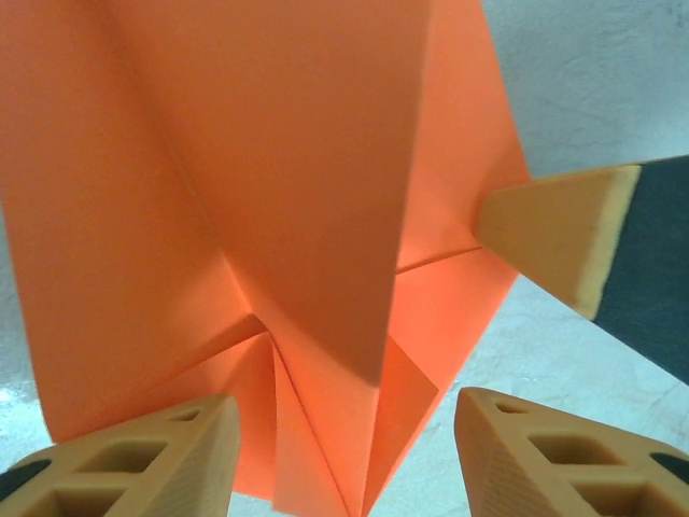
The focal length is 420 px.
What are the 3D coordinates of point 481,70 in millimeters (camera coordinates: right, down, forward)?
(39, -51, 114)

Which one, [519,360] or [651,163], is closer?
[651,163]

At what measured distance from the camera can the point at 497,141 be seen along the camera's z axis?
12.0 cm

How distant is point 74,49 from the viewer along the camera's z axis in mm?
82

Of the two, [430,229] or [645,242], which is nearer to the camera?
[645,242]

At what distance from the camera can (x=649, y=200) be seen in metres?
0.088

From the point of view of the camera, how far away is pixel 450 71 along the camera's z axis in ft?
0.365

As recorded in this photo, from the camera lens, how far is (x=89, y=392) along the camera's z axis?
90mm

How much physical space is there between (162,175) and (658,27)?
0.199m

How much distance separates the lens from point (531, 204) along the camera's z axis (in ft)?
0.349

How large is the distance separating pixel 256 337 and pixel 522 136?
11.5 centimetres

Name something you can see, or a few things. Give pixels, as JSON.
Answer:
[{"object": "paper", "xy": [269, 215]}]

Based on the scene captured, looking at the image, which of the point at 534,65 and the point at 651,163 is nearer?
the point at 651,163

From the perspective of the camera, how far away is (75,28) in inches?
3.18

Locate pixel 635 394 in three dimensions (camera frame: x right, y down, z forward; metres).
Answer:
(0.186, 0.087, 0.261)

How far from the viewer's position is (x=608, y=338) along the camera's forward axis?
0.223m
